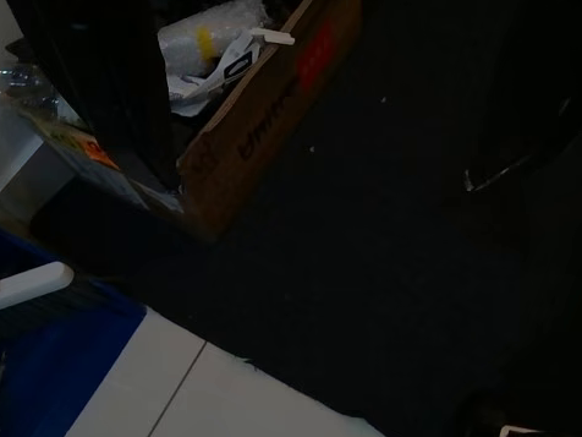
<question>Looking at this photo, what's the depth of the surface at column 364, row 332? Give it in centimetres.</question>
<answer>61.7 cm</answer>
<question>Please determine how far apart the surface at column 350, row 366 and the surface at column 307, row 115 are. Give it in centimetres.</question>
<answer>41.3 cm</answer>
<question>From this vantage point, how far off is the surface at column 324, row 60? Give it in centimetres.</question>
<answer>80.5 cm</answer>
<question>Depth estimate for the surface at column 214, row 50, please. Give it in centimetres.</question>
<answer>65.2 cm</answer>
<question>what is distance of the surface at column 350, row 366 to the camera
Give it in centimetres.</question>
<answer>59.7 cm</answer>
